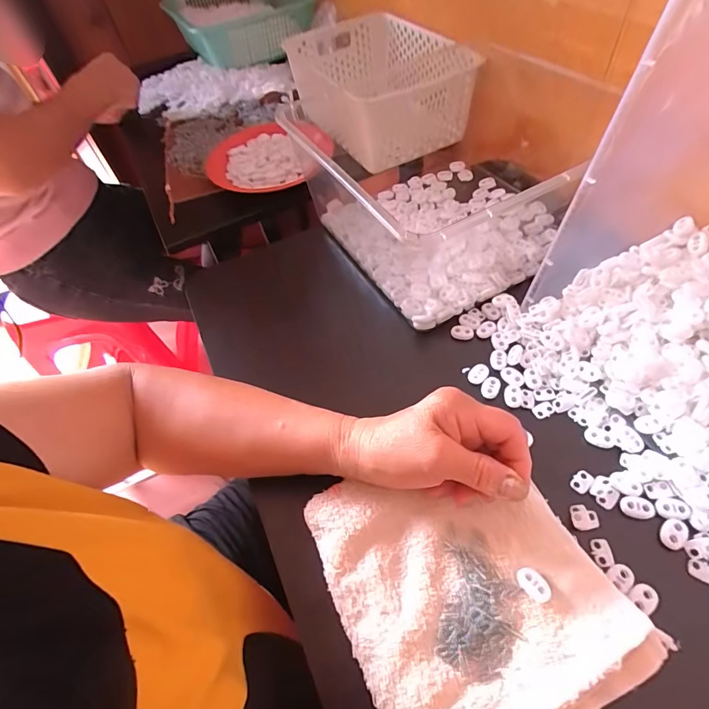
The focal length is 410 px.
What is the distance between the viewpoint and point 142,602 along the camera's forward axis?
0.227 metres

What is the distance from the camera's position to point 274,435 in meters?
0.319

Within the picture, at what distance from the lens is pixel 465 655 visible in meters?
0.261

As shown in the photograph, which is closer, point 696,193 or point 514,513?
point 514,513

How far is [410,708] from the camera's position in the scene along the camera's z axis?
242mm

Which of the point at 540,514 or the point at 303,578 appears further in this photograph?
the point at 303,578

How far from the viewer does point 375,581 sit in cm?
28.7

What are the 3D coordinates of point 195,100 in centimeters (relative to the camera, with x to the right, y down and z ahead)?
(-30.9, -49.3, 80.4)

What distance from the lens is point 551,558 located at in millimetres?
291

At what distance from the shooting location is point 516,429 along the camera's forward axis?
0.922 feet

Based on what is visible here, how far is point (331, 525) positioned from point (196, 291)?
415mm

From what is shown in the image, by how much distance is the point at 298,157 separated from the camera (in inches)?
24.37

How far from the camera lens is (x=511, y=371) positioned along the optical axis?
0.393 metres

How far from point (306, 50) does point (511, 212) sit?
0.494 meters

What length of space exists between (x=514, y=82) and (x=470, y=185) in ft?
0.571

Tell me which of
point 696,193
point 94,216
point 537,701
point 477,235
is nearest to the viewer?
point 537,701

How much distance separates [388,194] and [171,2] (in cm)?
81.7

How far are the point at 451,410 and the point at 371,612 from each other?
0.146 metres

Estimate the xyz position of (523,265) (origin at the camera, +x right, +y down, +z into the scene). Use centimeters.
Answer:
(19.4, -10.1, 47.3)

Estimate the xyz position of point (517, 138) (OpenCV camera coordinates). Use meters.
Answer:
(0.267, -0.355, 0.680)

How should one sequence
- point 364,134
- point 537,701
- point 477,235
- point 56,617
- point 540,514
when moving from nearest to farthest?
1. point 56,617
2. point 537,701
3. point 540,514
4. point 477,235
5. point 364,134

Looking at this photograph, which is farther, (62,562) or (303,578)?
(303,578)

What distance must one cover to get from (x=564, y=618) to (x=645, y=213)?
33.8 centimetres
